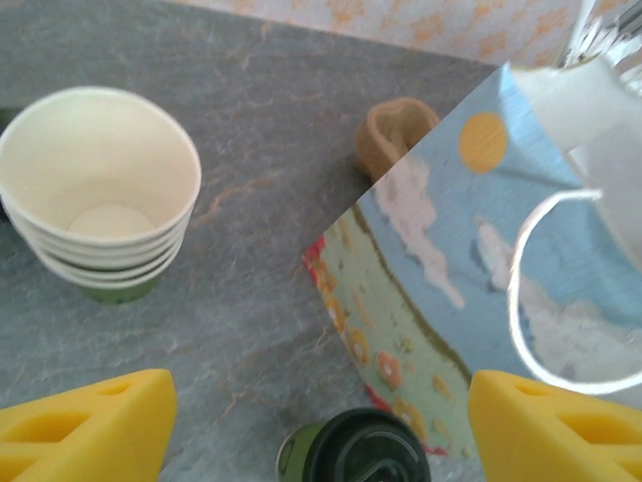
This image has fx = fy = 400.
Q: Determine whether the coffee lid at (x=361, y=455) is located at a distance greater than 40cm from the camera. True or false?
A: false
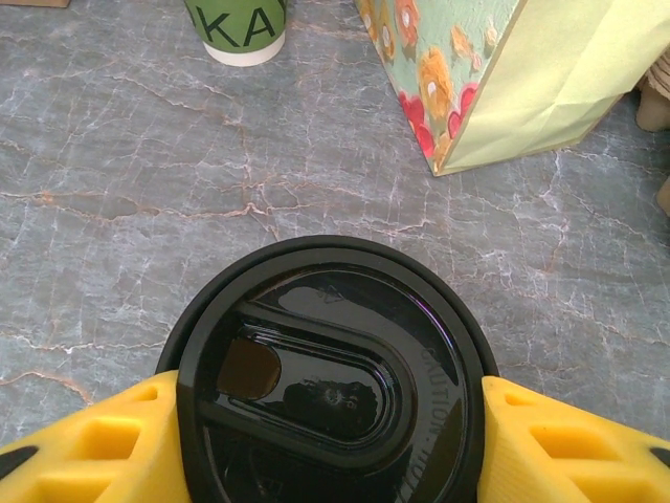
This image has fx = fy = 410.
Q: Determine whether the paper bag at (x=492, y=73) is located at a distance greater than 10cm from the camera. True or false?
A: true
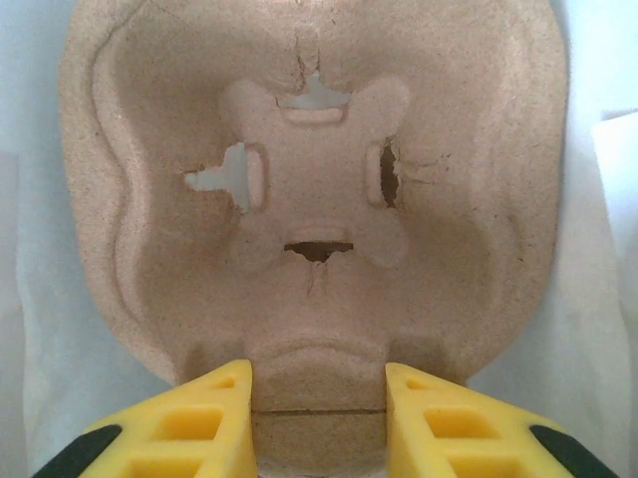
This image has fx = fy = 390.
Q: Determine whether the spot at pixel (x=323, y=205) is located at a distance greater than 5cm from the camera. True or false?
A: true
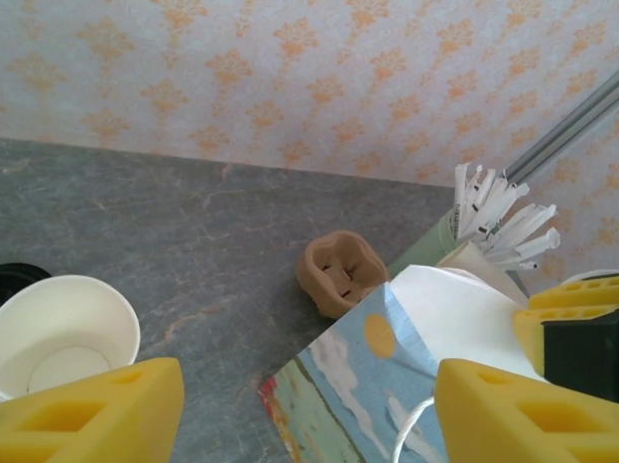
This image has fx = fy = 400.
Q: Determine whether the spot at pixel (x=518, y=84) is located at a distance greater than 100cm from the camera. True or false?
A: false
